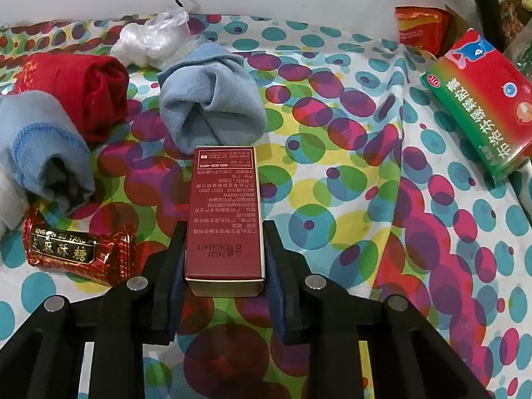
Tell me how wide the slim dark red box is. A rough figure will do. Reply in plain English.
It's about 0.03 metres across.
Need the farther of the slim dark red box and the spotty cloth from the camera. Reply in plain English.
Looks like the spotty cloth.
